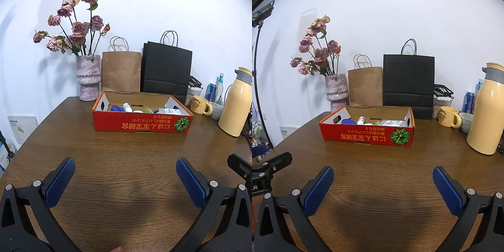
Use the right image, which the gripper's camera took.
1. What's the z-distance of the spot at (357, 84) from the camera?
63.8 centimeters
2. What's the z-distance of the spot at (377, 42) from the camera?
55.9 centimeters
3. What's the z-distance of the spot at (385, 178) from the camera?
25.3 centimeters
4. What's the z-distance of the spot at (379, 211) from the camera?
17.7 centimeters
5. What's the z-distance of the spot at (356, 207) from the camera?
18.3 centimeters
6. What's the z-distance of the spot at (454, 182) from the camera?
7.0 centimeters
